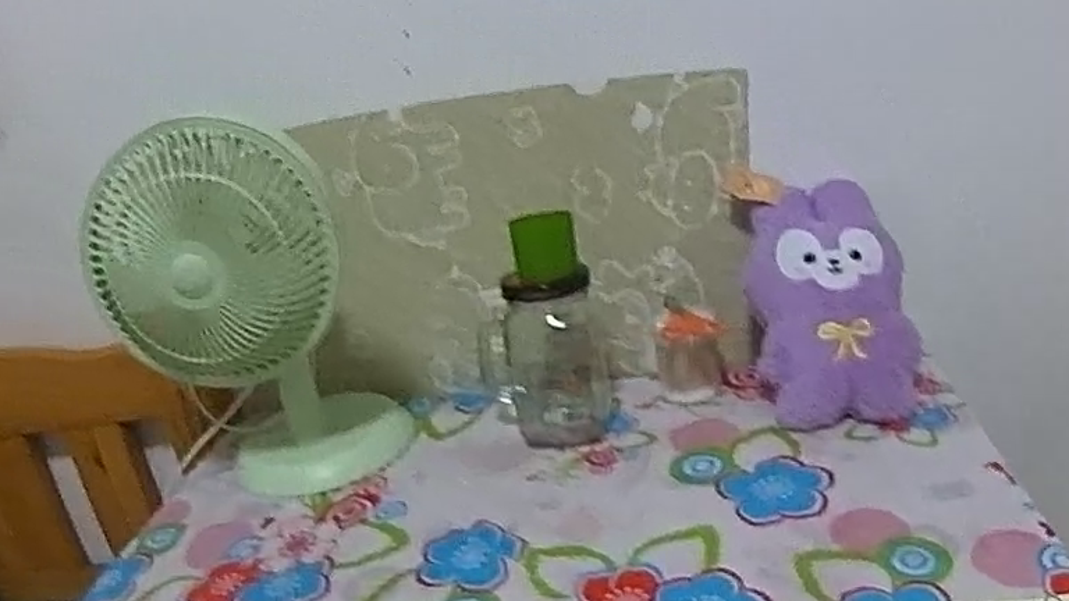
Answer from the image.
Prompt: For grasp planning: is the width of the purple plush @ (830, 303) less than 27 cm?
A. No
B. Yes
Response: B

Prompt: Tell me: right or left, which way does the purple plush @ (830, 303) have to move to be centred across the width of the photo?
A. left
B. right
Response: A

